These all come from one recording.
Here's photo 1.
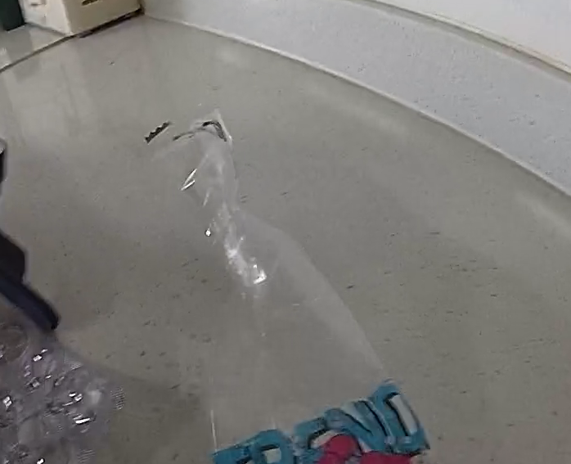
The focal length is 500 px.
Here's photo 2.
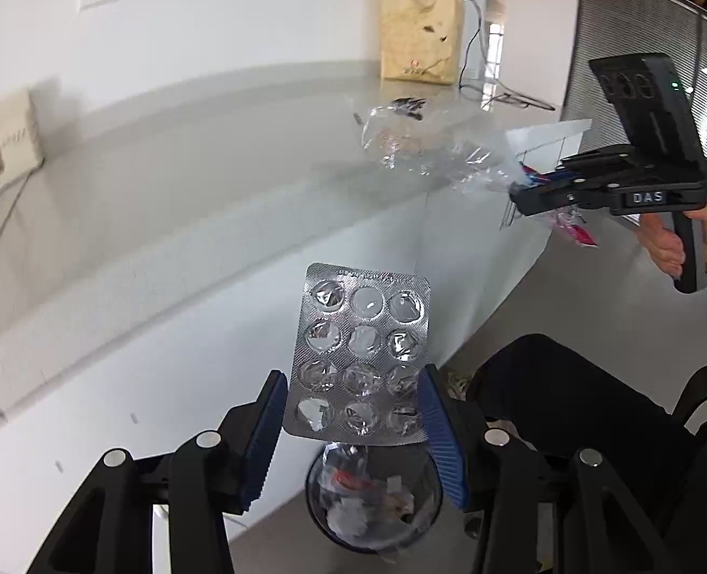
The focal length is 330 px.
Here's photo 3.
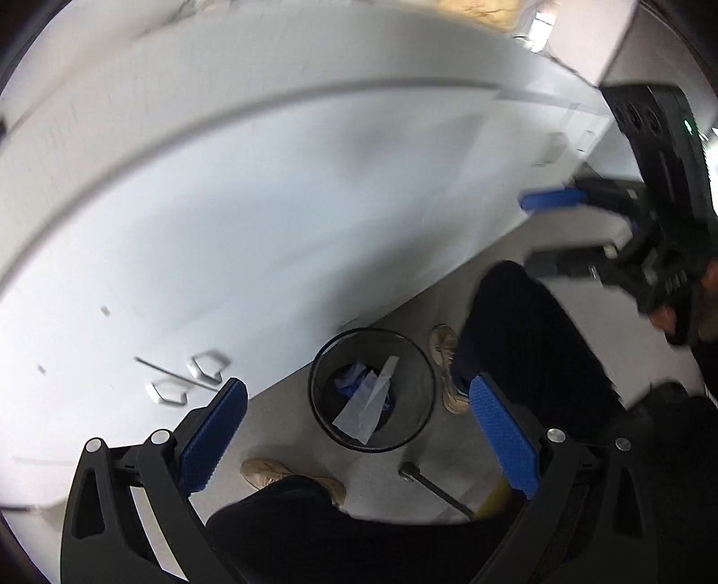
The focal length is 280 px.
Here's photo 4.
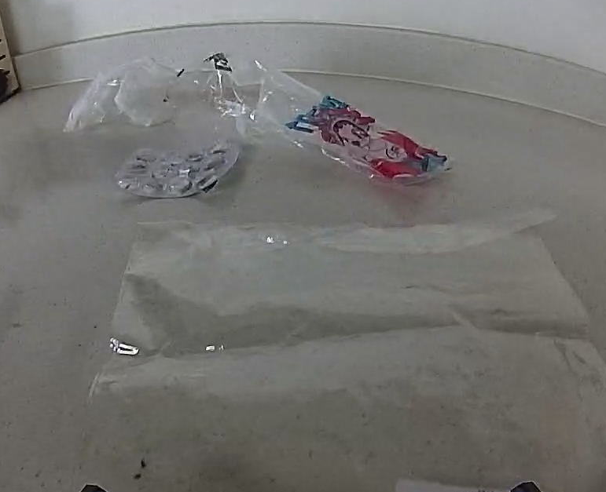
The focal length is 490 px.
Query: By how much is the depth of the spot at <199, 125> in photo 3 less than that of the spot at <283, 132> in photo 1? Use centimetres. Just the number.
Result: 17.6
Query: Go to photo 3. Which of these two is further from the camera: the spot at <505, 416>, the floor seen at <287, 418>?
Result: floor seen at <287, 418>
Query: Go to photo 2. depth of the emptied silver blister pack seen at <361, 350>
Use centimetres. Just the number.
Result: 12.9
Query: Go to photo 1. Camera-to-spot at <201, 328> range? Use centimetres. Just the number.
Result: 16.1
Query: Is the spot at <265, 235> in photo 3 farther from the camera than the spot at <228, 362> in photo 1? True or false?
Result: True
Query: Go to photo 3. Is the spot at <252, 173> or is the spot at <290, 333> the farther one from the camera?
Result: spot at <290, 333>
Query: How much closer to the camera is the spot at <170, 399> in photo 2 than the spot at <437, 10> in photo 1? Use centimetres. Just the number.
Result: 6.6
